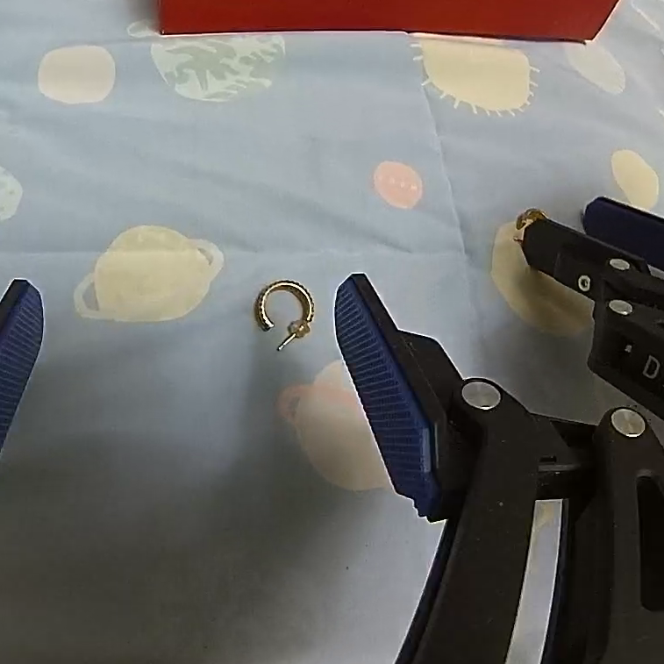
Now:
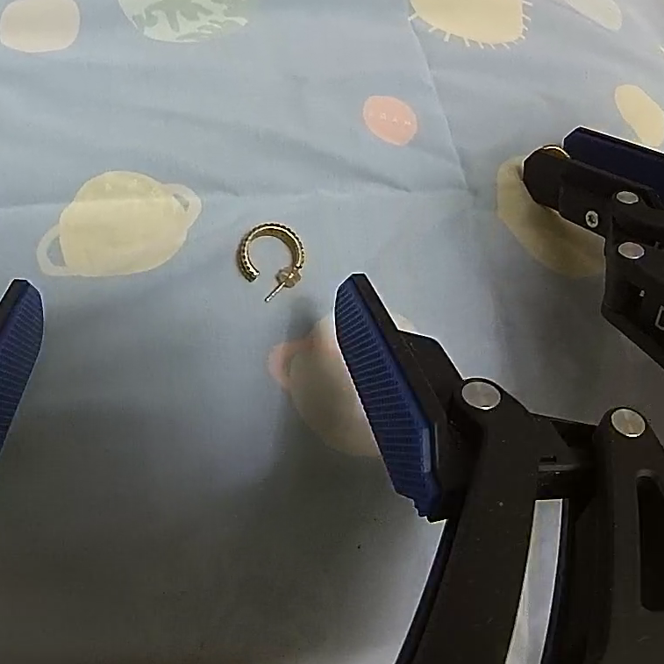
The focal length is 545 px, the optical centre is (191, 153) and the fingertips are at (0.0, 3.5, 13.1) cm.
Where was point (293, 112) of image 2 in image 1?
[309, 174]
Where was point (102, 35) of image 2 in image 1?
[135, 90]
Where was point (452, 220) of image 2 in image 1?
[449, 280]
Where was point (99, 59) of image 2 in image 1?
[132, 112]
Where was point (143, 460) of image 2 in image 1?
[160, 483]
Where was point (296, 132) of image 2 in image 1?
[311, 194]
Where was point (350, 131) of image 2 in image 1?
[360, 194]
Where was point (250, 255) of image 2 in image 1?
[266, 308]
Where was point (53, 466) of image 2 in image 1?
[75, 486]
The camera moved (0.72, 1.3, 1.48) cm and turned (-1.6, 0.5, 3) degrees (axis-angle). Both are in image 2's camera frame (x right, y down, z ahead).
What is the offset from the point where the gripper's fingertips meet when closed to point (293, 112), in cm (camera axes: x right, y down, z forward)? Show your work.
In image 1: (309, 174)
Lens distortion: small
With the camera's turn undone = (309, 174) rotated by (1.6, -0.5, -3) degrees = (305, 153)
Parallax in y = 153 − 112 = 41 px
Pixels from centre = 153 − 153 = 0 px
Depth = (focal length × move down − pixels from centre × move ahead) / parallax = (545 × 1.3 − 0 × 1.48) / 41 = (708.5 − 0) / 41 = 708.5 / 41 = 17.3 cm
Right of the camera = (x − centre x) × depth / focal length = (293 − 191) × 17.3 / 545 = 3.2 cm
Down from the camera = (y − centre y) × depth / focal length = (112 − 153) × 17.3 / 545 = -1.3 cm
Offset = (right, down, depth) − fingertips = (3.2, -1.3, 17.3) − (0.0, 3.5, 13.1) = (3.2, -4.8, 4.2) cm
Would closing now pinch that exact spot? no
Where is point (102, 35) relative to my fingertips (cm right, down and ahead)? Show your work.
In image 1: (135, 90)
Lens distortion: small
With the camera's turn undone = (135, 90) rotated by (1.6, -0.5, -3) degrees = (126, 78)
Parallax in y = 78 − 35 = 43 px
Pixels from centre = 78 − 153 = -75 px
Depth = (focal length × move down − pixels from centre × move ahead) / parallax = (545 × 1.3 − (-75) × 1.48) / 43 = (708.5 − (-111)) / 43 = 819.5 / 43 = 19.1 cm
Right of the camera = (x − centre x) × depth / focal length = (102 − 191) × 19.1 / 545 = -3.1 cm
Down from the camera = (y − centre y) × depth / focal length = (35 − 153) × 19.1 / 545 = -4.1 cm
Offset = (right, down, depth) − fingertips = (-3.1, -4.1, 19.1) − (0.0, 3.5, 13.1) = (-3.1, -7.6, 6.0) cm
Would closing now pinch that exact spot? no
